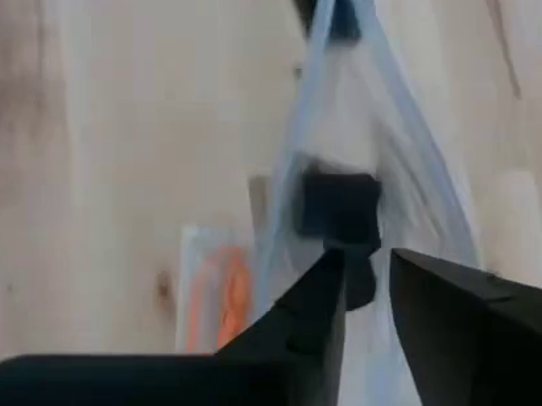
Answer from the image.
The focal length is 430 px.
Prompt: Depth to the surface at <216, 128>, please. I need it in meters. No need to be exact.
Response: 0.24 meters

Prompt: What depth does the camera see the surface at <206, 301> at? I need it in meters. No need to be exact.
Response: 0.23 meters

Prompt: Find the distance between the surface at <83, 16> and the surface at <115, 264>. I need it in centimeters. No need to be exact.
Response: 14 centimeters

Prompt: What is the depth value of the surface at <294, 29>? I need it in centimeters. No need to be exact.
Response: 25 centimeters

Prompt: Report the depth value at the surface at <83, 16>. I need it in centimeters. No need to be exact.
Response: 25 centimeters

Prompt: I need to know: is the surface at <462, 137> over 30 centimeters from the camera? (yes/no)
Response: no

